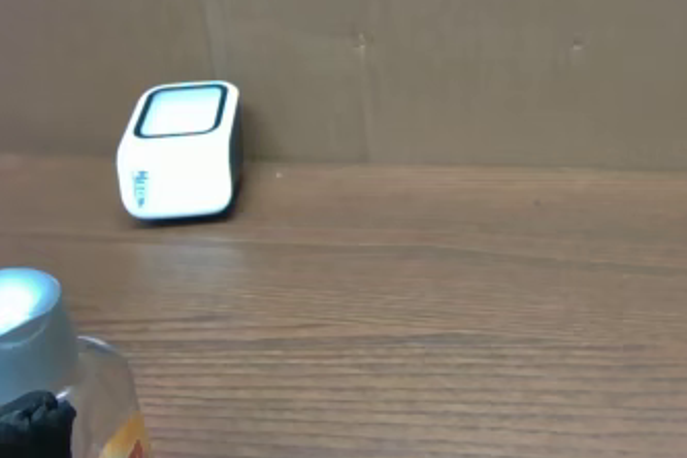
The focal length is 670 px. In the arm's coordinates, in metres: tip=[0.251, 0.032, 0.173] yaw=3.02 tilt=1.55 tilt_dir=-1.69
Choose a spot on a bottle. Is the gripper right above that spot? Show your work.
Bottle: at (9, 345)
Where the gripper would land: below the picture
Offset right in the picture ≈ -0.105 m
Offset up in the picture ≈ 0.063 m
Picture right, in the arm's axes = (cos(yaw), sin(yaw)) = (cos(3.02), sin(3.02)) = (-0.993, 0.121)
Picture up, in the arm's axes = (-sin(yaw), cos(yaw)) = (-0.121, -0.993)
Move = offset right × picture right + offset up × picture up = -0.105 × (-0.993, 0.121) + 0.063 × (-0.121, -0.993) = (0.097, -0.075) m
Target = tip + move = (0.251, 0.032) + (0.097, -0.075) = (0.348, -0.043) m
Length of the move = √(0.097² + (-0.075)²) = 0.123 m
Lined up (within 0.02 m)? 0.123 ≥ 0.02, so no
